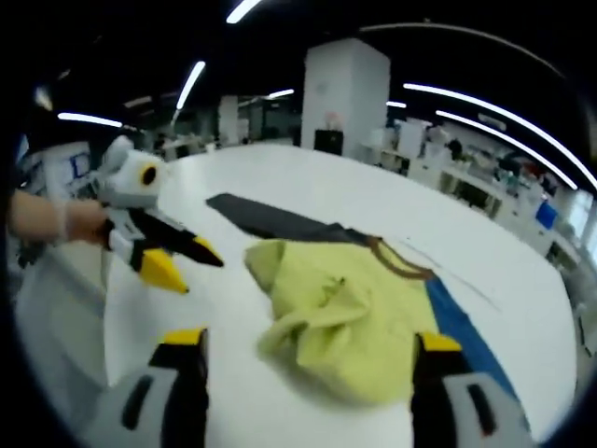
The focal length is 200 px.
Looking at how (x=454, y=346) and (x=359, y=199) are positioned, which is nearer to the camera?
(x=454, y=346)

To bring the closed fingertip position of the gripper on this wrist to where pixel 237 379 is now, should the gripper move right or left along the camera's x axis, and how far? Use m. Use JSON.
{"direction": "left", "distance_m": 0.083}

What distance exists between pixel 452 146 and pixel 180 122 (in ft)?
24.294

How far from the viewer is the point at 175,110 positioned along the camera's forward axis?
3.505 m

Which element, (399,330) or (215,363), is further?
(399,330)

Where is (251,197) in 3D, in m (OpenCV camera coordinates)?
(-0.159, -0.122, 0.534)

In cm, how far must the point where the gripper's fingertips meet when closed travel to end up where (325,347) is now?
5.2

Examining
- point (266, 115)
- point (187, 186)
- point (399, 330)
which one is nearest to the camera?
point (399, 330)

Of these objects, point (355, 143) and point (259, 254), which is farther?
point (355, 143)

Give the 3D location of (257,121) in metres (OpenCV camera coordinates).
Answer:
(-1.410, -3.388, 4.726)

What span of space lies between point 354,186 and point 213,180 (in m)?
0.541

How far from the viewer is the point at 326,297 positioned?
0.234 metres

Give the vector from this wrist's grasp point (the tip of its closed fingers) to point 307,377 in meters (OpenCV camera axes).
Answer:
(-0.011, 0.086, 0.038)

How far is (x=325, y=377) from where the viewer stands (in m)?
0.144

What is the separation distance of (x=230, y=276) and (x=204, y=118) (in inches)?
230.40

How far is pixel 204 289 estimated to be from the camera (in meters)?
0.251

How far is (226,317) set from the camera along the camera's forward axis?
218 millimetres

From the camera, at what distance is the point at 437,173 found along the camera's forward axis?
5.719 feet

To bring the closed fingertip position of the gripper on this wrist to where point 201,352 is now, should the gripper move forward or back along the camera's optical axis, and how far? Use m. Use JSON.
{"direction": "back", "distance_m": 0.054}

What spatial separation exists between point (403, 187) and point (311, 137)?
2491mm

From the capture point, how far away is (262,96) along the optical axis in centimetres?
430.0

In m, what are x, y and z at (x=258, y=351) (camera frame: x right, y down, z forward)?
(-0.053, 0.123, 0.186)

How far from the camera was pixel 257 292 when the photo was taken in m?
0.260

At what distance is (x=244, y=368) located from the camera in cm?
16.8

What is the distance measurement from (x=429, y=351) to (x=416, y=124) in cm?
251.8

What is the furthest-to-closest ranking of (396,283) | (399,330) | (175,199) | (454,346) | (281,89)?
(281,89)
(175,199)
(396,283)
(399,330)
(454,346)

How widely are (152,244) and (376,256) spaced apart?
327 mm
